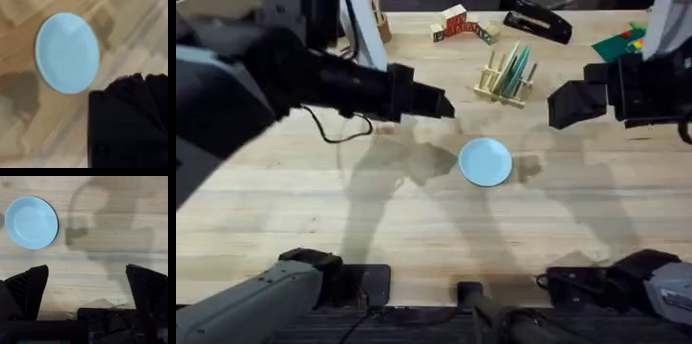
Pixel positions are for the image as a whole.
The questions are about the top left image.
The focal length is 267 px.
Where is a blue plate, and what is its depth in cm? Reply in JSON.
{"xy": [67, 53], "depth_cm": 37.9}
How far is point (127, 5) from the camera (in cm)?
49.2
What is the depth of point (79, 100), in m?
0.390
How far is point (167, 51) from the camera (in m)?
0.572
